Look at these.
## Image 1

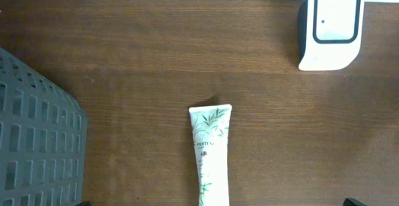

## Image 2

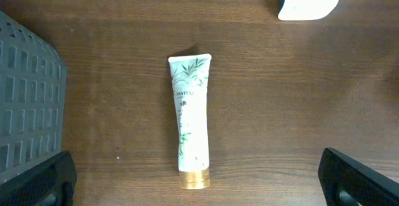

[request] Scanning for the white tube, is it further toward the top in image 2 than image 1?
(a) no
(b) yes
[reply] b
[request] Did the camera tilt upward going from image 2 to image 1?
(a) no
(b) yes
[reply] b
